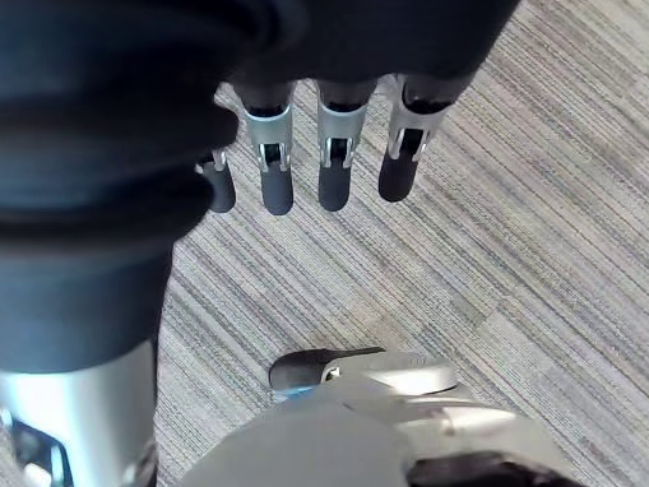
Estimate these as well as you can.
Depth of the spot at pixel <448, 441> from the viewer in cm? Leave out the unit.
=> 8.3
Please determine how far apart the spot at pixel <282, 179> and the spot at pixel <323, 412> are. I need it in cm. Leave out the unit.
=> 10.4
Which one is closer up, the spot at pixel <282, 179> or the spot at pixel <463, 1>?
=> spot at pixel <463, 1>
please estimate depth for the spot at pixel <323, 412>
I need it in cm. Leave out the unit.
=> 12.8
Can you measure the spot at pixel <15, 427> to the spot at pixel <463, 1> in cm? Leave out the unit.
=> 11.9
